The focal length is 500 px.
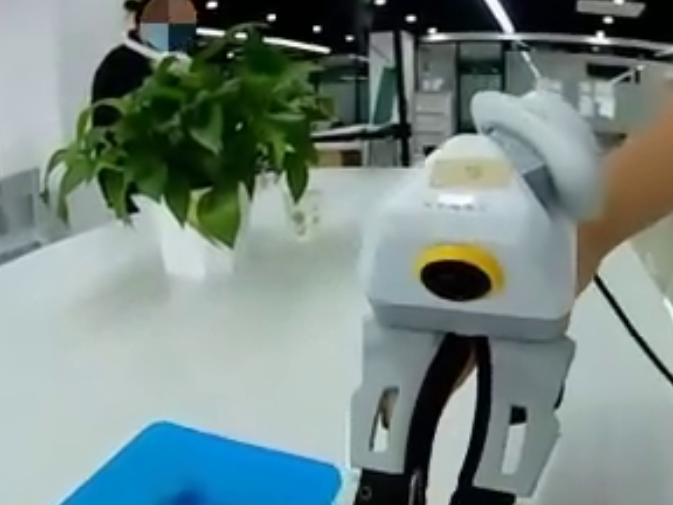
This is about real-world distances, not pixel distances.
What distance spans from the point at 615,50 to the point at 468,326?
627.5 centimetres

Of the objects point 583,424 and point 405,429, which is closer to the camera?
point 405,429

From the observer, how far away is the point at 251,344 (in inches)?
18.60

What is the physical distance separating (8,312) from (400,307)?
68.0 centimetres

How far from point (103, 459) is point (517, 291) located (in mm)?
308

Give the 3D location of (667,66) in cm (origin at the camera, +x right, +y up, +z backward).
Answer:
(386.5, 238.2, -469.2)

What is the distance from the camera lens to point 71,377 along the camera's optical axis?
424mm

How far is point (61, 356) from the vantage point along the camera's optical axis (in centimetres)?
46.9

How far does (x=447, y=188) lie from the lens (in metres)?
0.145

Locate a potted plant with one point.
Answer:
(216,136)

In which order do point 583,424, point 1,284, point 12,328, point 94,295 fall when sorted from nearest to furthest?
point 583,424
point 12,328
point 94,295
point 1,284

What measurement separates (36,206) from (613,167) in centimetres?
276.4

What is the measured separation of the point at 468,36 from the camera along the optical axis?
5364mm

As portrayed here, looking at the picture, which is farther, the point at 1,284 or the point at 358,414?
the point at 1,284

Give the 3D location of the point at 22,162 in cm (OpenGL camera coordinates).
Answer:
(-225.4, 68.6, -297.6)

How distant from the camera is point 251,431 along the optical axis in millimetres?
336

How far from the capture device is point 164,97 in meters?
0.591

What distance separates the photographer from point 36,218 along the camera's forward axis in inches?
91.81
